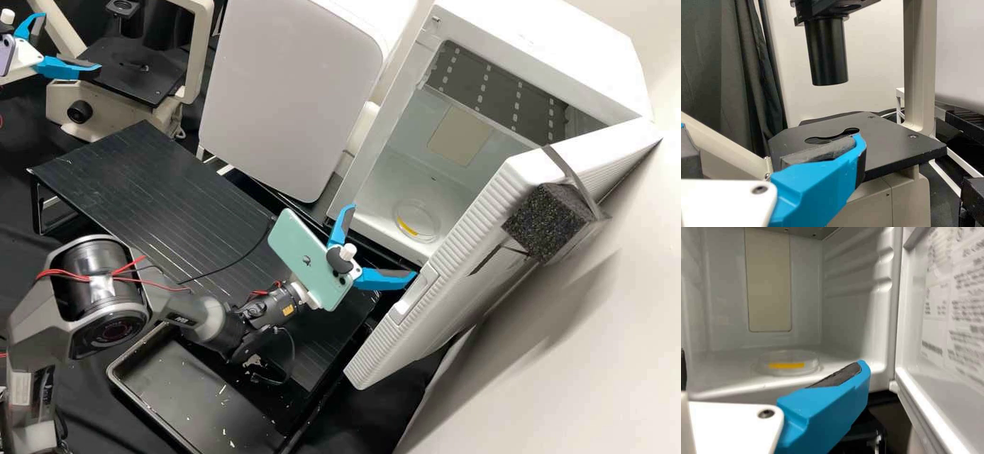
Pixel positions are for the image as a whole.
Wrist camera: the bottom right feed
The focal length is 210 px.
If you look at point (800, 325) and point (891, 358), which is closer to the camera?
point (891, 358)

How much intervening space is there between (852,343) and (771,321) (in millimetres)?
207

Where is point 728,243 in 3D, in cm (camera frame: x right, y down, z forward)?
(-21.3, -19.8, 43.9)

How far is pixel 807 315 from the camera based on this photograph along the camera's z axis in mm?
524

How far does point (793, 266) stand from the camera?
1.643ft

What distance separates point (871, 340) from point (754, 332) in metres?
0.279

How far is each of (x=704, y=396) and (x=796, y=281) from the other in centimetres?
34.8

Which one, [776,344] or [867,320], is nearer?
[867,320]

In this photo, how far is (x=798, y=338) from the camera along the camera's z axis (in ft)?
1.717

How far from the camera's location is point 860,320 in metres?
0.379

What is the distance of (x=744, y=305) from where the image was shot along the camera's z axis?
46.4cm

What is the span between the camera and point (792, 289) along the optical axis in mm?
507

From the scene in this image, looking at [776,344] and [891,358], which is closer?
[891,358]

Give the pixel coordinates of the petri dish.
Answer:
(787,362)

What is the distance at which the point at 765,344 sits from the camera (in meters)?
0.495

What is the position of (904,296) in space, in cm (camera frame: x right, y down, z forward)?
(10.1, -6.1, 30.1)

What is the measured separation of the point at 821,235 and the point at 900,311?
0.962ft

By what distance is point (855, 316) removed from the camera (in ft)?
1.295
